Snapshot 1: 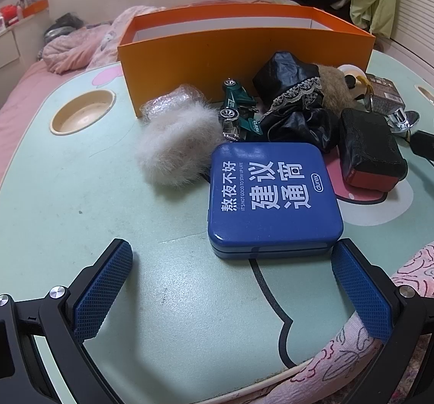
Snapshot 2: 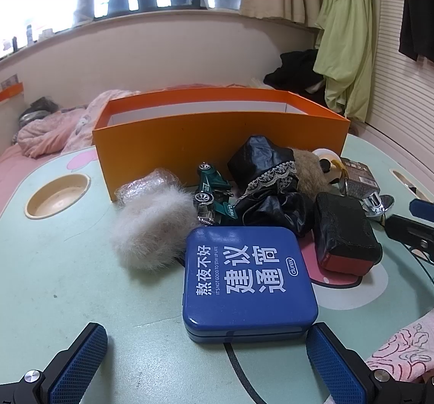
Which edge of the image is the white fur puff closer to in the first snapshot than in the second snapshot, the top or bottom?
top
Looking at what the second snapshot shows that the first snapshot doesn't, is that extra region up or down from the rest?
up
